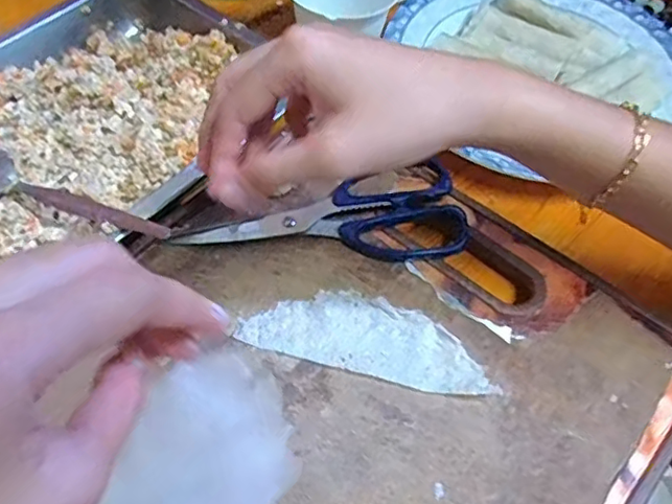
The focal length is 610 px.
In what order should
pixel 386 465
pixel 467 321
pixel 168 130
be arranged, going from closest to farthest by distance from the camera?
pixel 386 465
pixel 467 321
pixel 168 130

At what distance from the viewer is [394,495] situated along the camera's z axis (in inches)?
11.80

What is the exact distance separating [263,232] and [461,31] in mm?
234

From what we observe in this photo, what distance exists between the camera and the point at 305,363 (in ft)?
1.098

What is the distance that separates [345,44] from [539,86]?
0.083m

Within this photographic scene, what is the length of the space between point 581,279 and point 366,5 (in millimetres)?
248

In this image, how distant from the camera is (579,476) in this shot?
0.310 m

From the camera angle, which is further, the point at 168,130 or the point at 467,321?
the point at 168,130

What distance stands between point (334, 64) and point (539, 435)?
21.2 centimetres

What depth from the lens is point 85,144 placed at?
0.410 m

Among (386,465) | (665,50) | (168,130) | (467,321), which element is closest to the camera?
(386,465)

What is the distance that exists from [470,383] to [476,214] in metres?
0.114

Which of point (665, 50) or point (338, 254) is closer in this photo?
point (338, 254)

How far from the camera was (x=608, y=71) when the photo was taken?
17.48 inches

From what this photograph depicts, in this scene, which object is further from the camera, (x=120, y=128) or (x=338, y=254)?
(x=120, y=128)

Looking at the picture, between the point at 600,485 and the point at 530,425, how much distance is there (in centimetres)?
4.1

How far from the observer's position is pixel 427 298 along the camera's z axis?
1.186ft

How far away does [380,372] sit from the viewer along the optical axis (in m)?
0.334

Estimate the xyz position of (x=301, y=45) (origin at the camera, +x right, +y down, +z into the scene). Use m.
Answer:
(-0.014, -0.083, 0.247)

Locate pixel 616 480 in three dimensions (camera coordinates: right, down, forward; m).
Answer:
(0.137, 0.112, 0.309)

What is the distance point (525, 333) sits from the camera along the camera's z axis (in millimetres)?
351

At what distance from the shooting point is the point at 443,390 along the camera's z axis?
1.084 feet

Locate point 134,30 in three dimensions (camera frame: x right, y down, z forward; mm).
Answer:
(-165, -181, 491)
